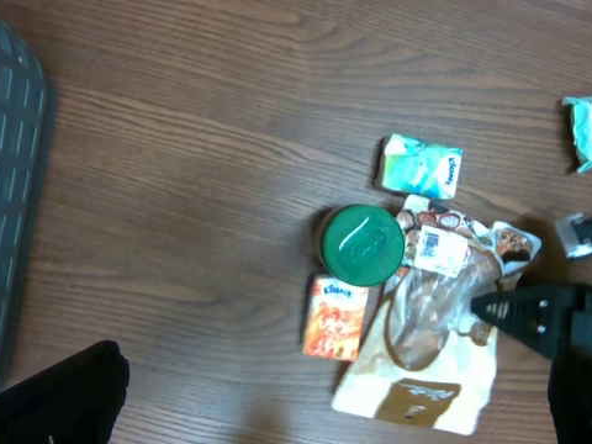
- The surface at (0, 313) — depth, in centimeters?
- 33.8 centimeters
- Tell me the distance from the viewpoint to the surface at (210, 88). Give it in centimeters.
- 38.6 centimeters
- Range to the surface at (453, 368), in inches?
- 15.7 inches
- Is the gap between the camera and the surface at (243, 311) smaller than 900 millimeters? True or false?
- True
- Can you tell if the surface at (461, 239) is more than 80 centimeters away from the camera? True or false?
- False
